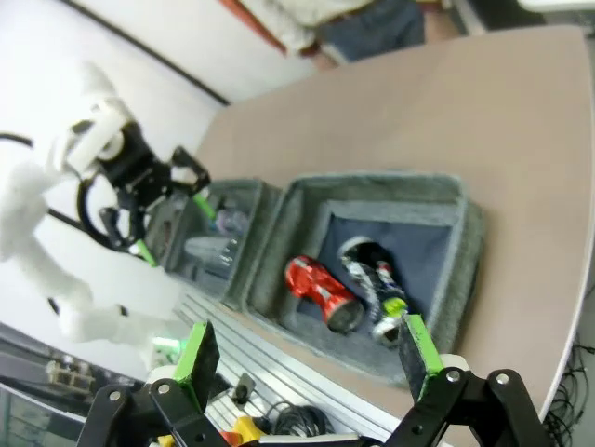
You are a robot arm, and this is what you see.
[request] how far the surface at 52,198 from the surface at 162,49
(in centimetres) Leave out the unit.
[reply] 99.7
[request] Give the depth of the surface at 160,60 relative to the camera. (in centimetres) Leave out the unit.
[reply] 162.8
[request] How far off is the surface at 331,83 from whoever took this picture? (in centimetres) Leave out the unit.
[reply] 72.0
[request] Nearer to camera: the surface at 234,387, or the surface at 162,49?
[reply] surface at 234,387
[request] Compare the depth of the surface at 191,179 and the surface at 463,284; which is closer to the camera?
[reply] surface at 463,284
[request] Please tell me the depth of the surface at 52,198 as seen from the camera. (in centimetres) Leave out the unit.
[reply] 120.2
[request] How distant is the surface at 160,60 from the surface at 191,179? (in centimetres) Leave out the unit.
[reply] 162.6
